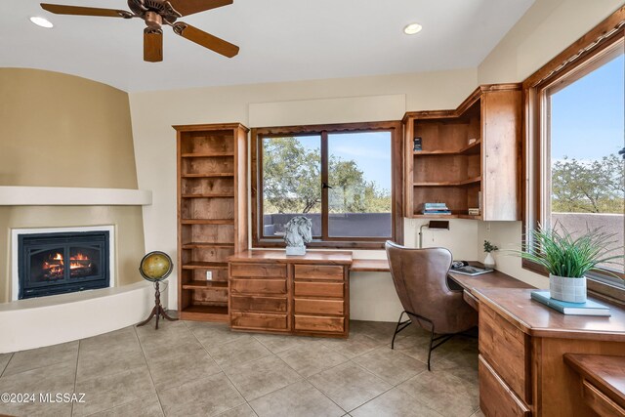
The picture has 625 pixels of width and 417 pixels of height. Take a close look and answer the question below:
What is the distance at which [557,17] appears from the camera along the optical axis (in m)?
1.82

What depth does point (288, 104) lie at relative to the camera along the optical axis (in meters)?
3.29

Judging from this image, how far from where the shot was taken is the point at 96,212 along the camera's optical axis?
316 cm

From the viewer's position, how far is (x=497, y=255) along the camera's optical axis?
2574 millimetres

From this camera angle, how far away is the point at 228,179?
3.44 m

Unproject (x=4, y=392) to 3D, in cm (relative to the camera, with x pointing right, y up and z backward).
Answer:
(-225, -134, -199)

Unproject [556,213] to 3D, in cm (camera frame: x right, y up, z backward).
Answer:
(174, -3, -195)

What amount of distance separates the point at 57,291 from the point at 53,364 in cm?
94

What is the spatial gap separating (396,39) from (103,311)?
159 inches

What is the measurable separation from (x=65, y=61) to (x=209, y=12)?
6.01 feet

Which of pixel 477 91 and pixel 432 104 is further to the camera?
pixel 432 104

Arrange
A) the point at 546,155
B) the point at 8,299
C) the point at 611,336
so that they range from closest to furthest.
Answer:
the point at 611,336 → the point at 546,155 → the point at 8,299

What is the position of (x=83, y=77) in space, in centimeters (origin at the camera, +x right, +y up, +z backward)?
(-263, 150, -312)

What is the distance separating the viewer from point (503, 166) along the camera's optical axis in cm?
223

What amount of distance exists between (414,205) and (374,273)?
35.8 inches

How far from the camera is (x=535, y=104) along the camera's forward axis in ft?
6.96

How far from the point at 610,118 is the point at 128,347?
4049mm

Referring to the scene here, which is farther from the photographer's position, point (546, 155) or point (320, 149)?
point (320, 149)

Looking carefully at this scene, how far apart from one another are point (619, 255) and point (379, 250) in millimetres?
1939

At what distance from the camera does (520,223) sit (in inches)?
87.4

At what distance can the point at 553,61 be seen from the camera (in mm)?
1854

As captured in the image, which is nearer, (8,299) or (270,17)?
(270,17)

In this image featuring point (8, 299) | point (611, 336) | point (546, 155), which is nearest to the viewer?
point (611, 336)
